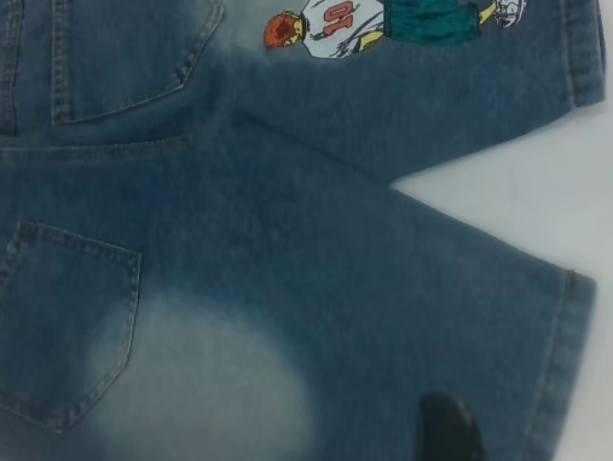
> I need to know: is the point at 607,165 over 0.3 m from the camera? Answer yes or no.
Yes.
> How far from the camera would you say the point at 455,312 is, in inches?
Approximately 15.4 in.
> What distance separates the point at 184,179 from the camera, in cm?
Approximately 47.1 cm.
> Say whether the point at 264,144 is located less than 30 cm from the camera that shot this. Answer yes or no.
No.
